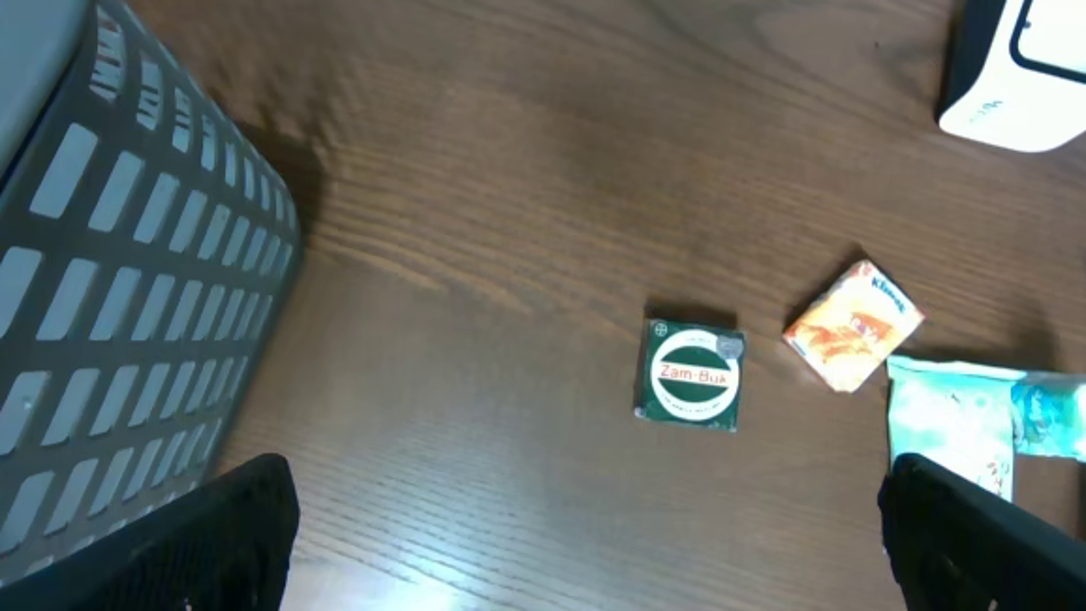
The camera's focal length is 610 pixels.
What's the as-the-crow-flies distance from the orange packet at (861, 320) to the grey basket at (138, 235)?

381 mm.

Checking: how far is the orange packet from my camera right now?

389 mm.

What's the z-distance of the grey basket from the camera?

213 mm.

How much is the width of the orange packet?

75 mm.

